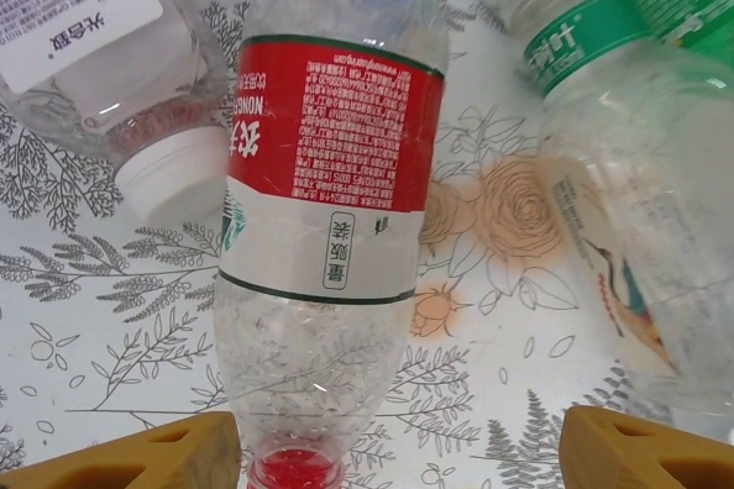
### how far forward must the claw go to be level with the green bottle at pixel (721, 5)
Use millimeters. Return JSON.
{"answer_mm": 100}

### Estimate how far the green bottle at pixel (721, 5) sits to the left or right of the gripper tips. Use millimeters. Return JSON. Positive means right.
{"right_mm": 100}

